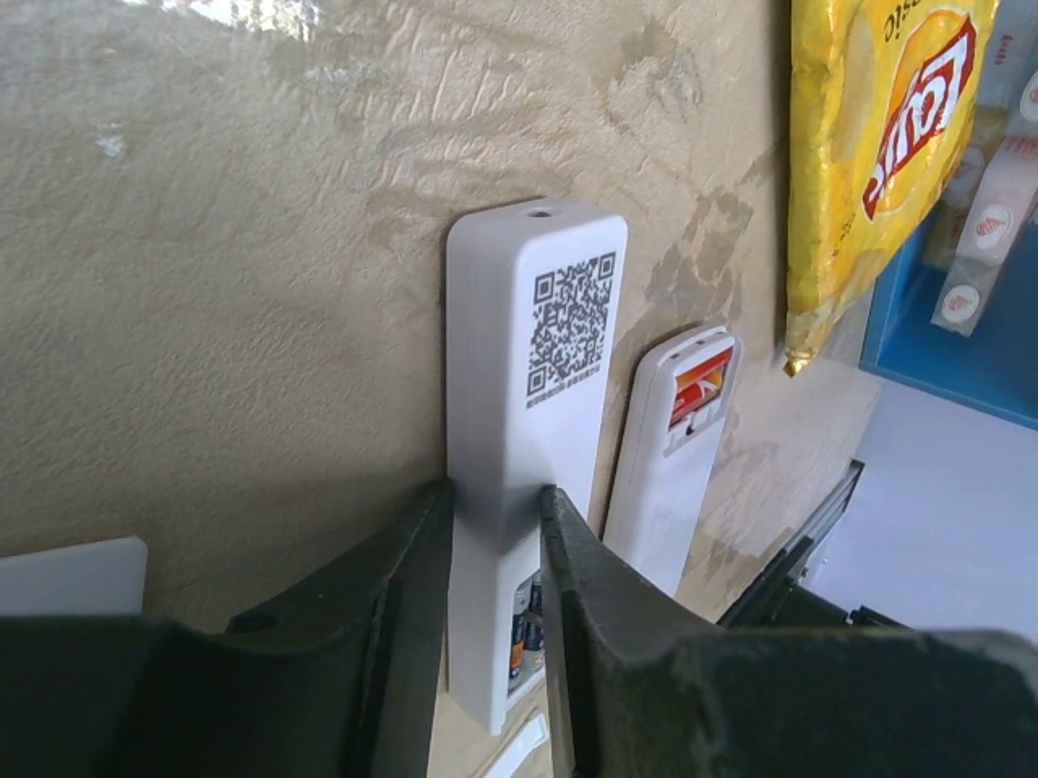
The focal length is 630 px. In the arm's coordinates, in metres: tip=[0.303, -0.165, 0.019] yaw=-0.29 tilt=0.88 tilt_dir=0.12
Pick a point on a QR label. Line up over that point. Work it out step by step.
QR label: pixel (571, 295)
Going straight down, the gripper lands at: (494, 498)
Gap right in the picture ≈ 0.011 m
Gap up in the picture ≈ 0.049 m
Picture right, in the arm's axes = (cos(yaw), sin(yaw)) = (cos(-0.29), sin(-0.29)) = (0.958, -0.286)
Picture up, in the arm's axes = (-sin(yaw), cos(yaw)) = (0.286, 0.958)
Move = gap right * picture right + gap up * picture up = 0.011 * (0.958, -0.286) + 0.049 * (0.286, 0.958) = (0.025, 0.044) m
Target = tip + move = (0.303, -0.165) + (0.025, 0.044) = (0.328, -0.121) m
Distance to move = sqrt(0.025^2 + 0.044^2) = 0.051 m
Lined up before the move (within 0.02 m)? 0.051 >= 0.02, so no
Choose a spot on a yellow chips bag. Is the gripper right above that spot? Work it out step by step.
Yellow chips bag: pixel (884, 72)
Going straight down, the gripper lands at: (494, 498)
Gap right in the picture ≈ 0.204 m
Gap up in the picture ≈ 0.083 m
Picture right, in the arm's axes = (cos(yaw), sin(yaw)) = (cos(-0.29), sin(-0.29)) = (0.958, -0.286)
Picture up, in the arm's axes = (-sin(yaw), cos(yaw)) = (0.286, 0.958)
Move = gap right * picture right + gap up * picture up = 0.204 * (0.958, -0.286) + 0.083 * (0.286, 0.958) = (0.219, 0.021) m
Target = tip + move = (0.303, -0.165) + (0.219, 0.021) = (0.522, -0.144) m
Distance to move = sqrt(0.219^2 + 0.021^2) = 0.220 m
Lined up (within 0.02 m)? 0.220 >= 0.02, so no
